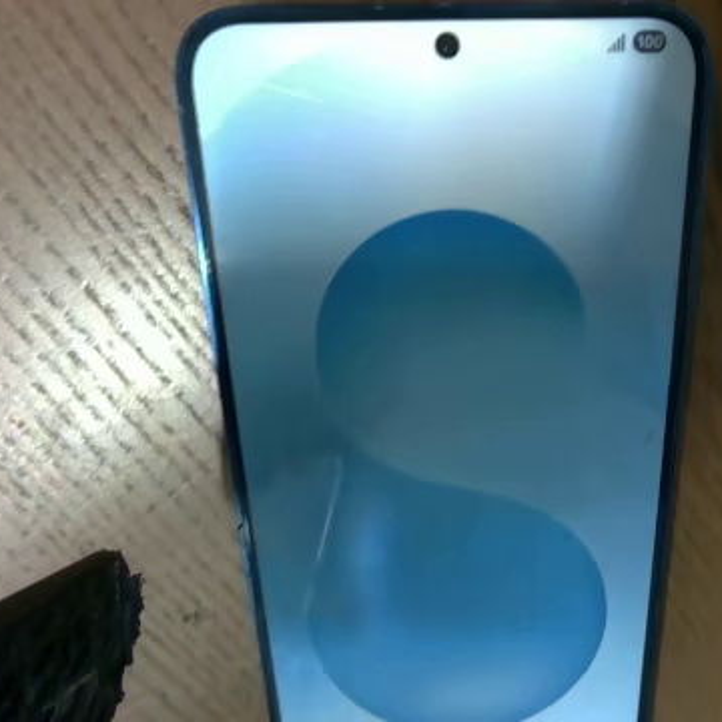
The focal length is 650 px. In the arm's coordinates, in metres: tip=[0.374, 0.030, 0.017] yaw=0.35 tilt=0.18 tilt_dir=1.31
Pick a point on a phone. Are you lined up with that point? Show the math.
Phone: at (448, 149)
Going straight down, the gripper lands at: (438, 516)
Error right in the image ~ 0.001 m
Error up in the image ~ 0.061 m
Image right, in the arm's axes = (cos(yaw), sin(yaw)) = (cos(0.35), sin(0.35)) = (0.939, 0.343)
Image up, in the arm's axes = (-sin(yaw), cos(yaw)) = (-0.343, 0.939)
Move = error right * image right + error up * image up = 0.001 * (0.939, 0.343) + 0.061 * (-0.343, 0.939) = (-0.020, 0.058) m
Target = tip + move = (0.374, 0.030) + (-0.020, 0.058) = (0.354, 0.088) m
Length of the move = sqrt((-0.020)**2 + 0.058**2) = 0.061 m
Lined up (within 0.02 m)? 0.061 >= 0.02, so no
